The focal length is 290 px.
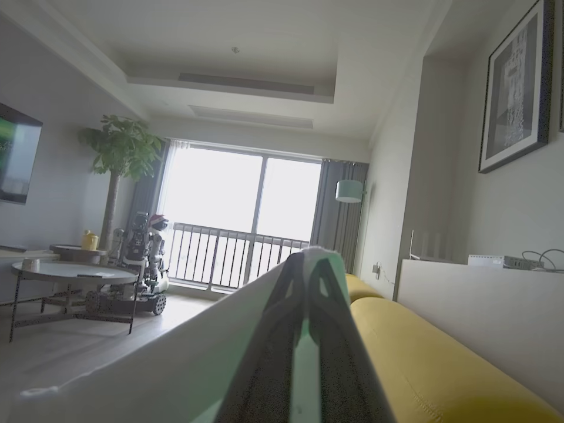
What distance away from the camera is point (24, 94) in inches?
89.74

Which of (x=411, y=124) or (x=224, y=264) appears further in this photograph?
(x=224, y=264)

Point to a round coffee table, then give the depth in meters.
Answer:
(72, 273), 2.080 meters

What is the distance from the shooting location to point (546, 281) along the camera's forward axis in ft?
1.84

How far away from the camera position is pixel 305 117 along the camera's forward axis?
10.307 feet

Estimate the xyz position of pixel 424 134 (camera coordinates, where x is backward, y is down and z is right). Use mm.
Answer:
(-1662, -455, 840)

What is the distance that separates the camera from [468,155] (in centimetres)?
149.9

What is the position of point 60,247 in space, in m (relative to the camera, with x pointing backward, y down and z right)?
(-2.553, 0.307, -1.879)

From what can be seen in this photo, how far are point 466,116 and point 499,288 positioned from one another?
1260 millimetres

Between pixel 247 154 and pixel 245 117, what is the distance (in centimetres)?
56.9

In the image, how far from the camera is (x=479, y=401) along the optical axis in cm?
41.9

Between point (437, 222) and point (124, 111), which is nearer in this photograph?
point (437, 222)

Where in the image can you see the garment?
(178, 364)

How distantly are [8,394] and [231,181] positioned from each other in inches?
111.56

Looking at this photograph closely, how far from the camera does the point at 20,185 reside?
7.616 ft

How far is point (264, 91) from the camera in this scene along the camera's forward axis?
2.64 m

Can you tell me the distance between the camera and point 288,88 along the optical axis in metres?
2.62

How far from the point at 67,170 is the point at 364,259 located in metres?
2.89

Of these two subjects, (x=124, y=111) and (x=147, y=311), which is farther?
(x=124, y=111)
